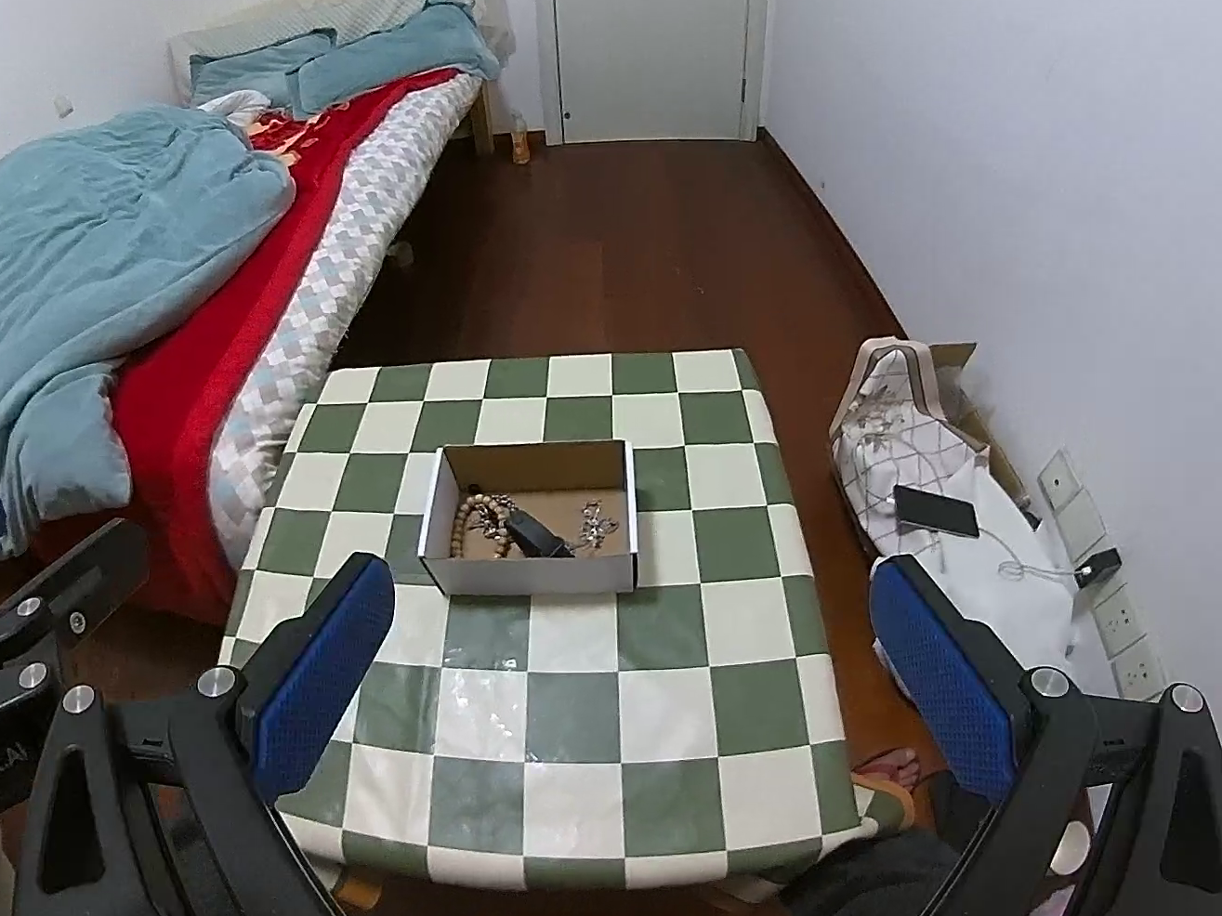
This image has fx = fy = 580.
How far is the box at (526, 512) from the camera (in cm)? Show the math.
Physical span ≈ 13.8 cm
Edges: (525, 444), (529, 595)
Span in the image = √((529 - 525)² + (595 - 444)²) = 151 px
Depth = focal length × physical span / span in the image = 580 × 13.8 / 151 = 53.0 cm
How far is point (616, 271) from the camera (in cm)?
162.4
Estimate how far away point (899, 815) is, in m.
0.381
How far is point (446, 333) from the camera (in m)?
1.429
